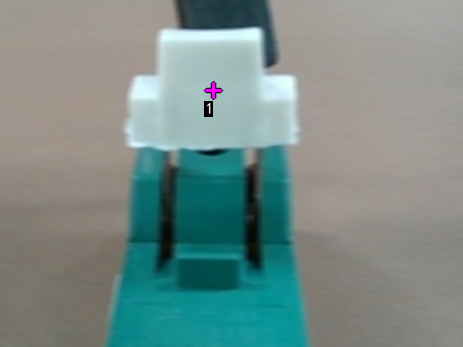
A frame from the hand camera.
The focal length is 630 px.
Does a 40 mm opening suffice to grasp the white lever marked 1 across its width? yes
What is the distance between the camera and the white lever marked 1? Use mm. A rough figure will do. 140 mm
